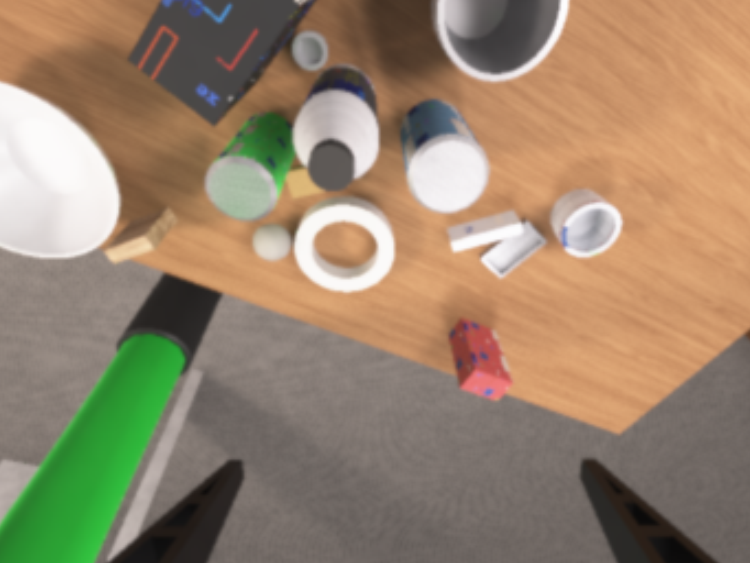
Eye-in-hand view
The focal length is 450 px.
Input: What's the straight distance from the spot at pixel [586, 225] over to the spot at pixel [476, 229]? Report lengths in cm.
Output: 13.5
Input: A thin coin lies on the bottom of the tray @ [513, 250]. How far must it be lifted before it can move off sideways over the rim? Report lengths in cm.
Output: 0.8
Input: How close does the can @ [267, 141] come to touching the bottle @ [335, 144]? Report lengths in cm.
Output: 2.6
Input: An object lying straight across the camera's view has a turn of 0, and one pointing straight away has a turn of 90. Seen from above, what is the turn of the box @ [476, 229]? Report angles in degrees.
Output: 18
